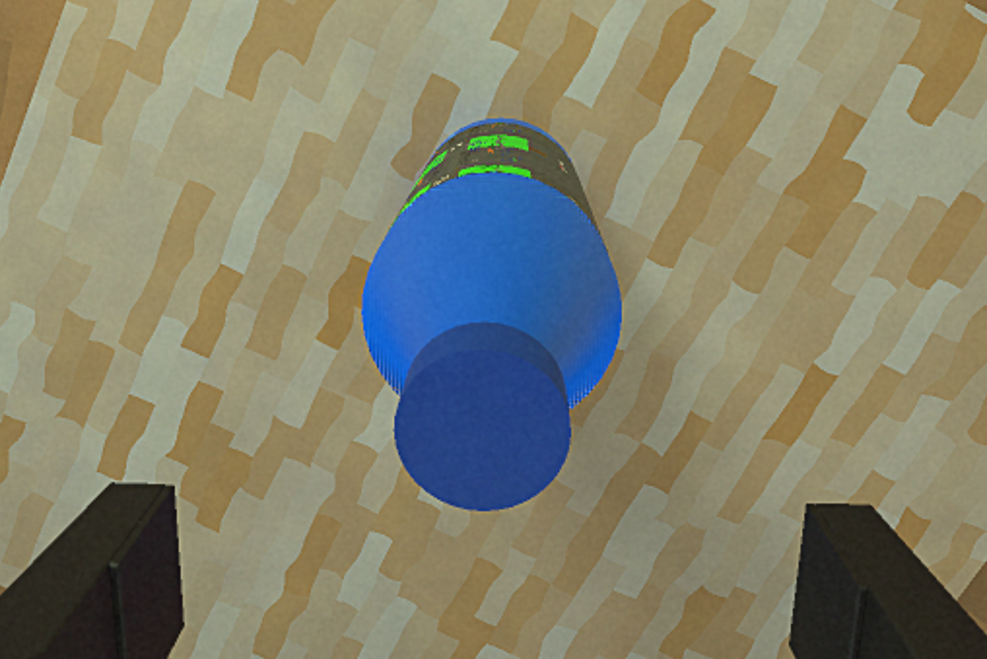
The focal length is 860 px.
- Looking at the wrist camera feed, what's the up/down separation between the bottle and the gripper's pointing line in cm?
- up: 2.0 cm
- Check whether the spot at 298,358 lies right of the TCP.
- nope
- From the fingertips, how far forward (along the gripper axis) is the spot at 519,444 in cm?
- 3.5 cm
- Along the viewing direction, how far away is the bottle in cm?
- 17.2 cm
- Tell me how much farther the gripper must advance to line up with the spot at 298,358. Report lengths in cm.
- 23.0 cm
